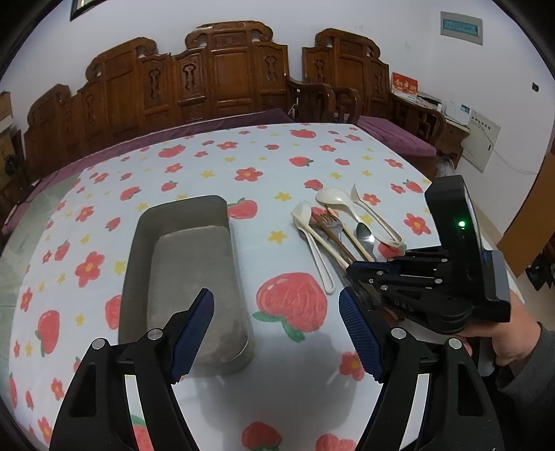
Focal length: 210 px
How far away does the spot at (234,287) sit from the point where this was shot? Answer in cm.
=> Approximately 23.8 centimetres.
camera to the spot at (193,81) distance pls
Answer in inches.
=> The spot at (193,81) sits about 36.6 inches away.
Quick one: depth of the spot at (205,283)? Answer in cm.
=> 23.7 centimetres from the camera.
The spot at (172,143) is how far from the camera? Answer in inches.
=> That's 21.5 inches.
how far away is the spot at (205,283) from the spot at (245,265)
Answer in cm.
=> My estimate is 5.5 centimetres.
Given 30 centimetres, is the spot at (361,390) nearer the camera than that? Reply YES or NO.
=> YES
